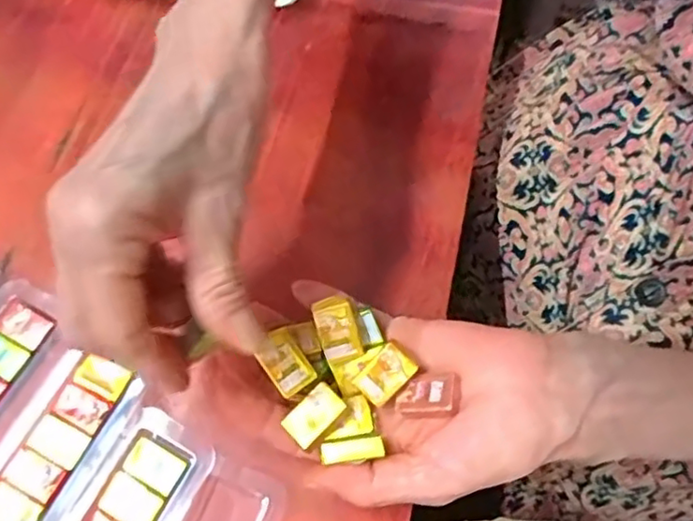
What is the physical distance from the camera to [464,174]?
0.35 m

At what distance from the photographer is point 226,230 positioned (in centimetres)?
21.8

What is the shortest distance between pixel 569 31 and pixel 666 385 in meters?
0.27

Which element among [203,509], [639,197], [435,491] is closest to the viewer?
[435,491]

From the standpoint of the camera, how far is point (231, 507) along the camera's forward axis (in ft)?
0.91

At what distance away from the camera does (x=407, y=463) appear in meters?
0.25

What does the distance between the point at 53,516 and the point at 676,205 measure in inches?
13.03

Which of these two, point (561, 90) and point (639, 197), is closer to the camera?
point (639, 197)

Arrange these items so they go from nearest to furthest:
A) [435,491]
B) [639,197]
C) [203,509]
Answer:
[435,491] < [203,509] < [639,197]

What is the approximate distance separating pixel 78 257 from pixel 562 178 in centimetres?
27.5

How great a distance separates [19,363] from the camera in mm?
304

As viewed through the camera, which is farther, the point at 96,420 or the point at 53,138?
the point at 53,138

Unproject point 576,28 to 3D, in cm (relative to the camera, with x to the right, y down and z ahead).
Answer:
(15.6, -15.8, 42.7)

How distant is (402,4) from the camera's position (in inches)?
15.91

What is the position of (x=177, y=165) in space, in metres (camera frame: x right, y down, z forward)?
(-0.054, -0.031, 0.202)

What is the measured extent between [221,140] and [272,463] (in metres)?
0.15

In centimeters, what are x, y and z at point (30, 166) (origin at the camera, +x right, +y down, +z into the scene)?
(-18.2, -5.4, 36.2)

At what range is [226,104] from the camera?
0.21 meters

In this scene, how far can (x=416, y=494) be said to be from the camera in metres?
0.25

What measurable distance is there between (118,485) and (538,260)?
261 mm

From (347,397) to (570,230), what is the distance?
0.566 ft

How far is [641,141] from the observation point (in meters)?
0.34

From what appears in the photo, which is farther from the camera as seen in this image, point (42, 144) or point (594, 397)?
point (42, 144)
